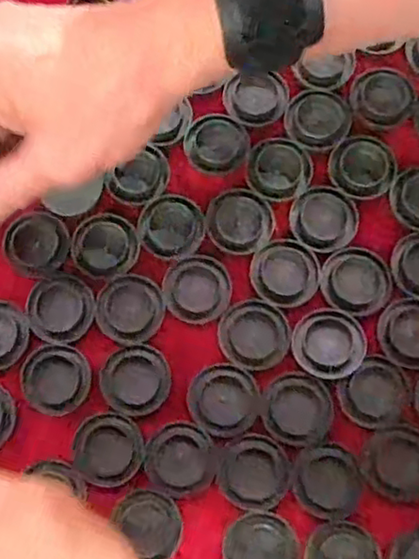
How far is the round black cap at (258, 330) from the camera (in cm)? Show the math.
Edges: (216, 333), (290, 333)
Actual span ≈ 3.5 cm
Span in pixels = 290 - 216 = 74 px
Focal length ≈ 640 px
Distance = focal length * actual span / span in pixels = 640 * 3.5 / 74 = 30.3 cm
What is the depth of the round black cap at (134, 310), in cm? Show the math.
Edges: (130, 274), (130, 345)
Actual span ≈ 3.4 cm
Span in pixels = 345 - 274 = 71 px
Distance = focal length * actual span / span in pixels = 640 * 3.4 / 71 = 30.6 cm
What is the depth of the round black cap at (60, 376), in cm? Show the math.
Edges: (20, 379), (92, 379)
Actual span ≈ 3.4 cm
Span in pixels = 92 - 20 = 72 px
Distance = focal length * actual span / span in pixels = 640 * 3.4 / 72 = 30.2 cm
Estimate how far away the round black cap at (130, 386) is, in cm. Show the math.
Edges: (136, 345), (136, 418)
Actual span ≈ 3.5 cm
Span in pixels = 418 - 345 = 73 px
Distance = focal length * actual span / span in pixels = 640 * 3.5 / 73 = 30.7 cm
